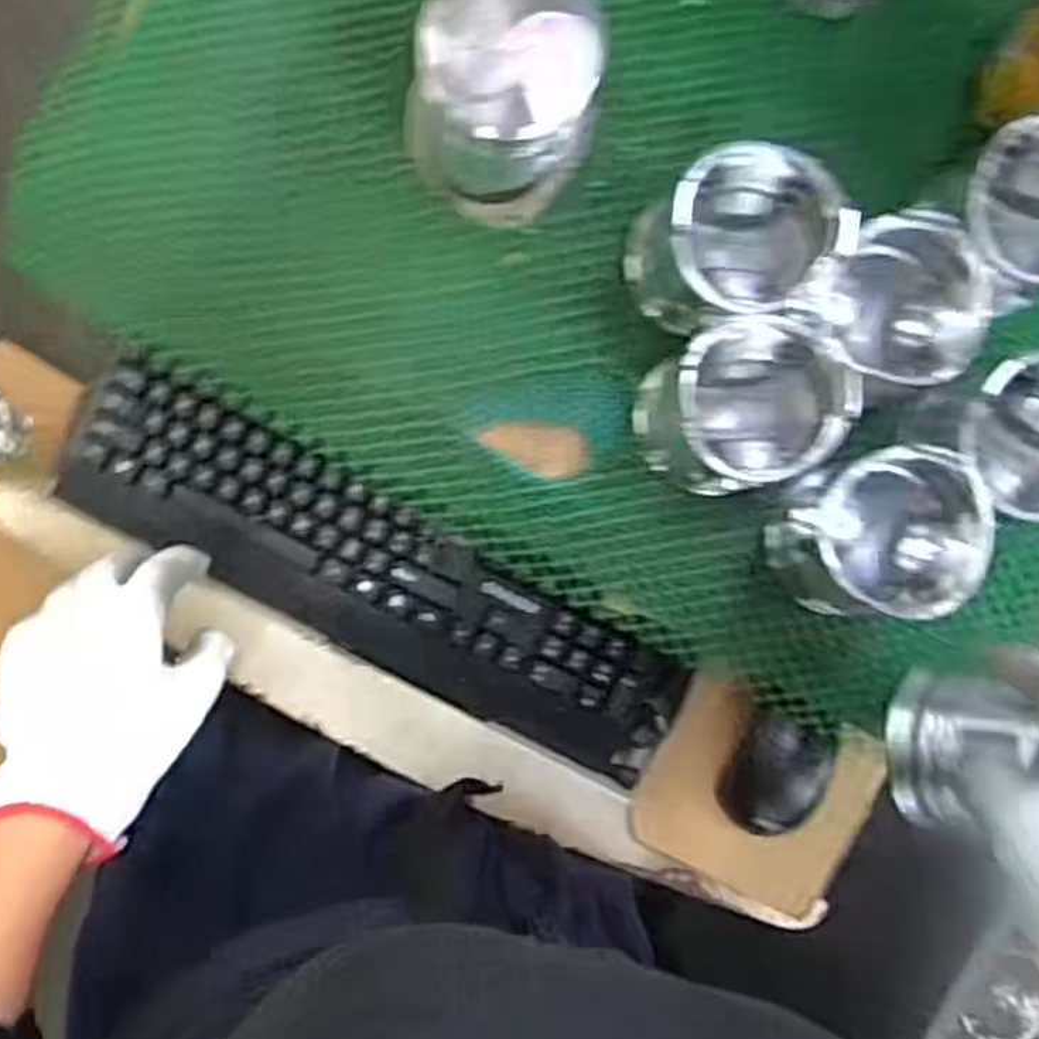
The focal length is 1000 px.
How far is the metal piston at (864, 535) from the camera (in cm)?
57.1
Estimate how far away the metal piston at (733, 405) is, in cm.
56.8
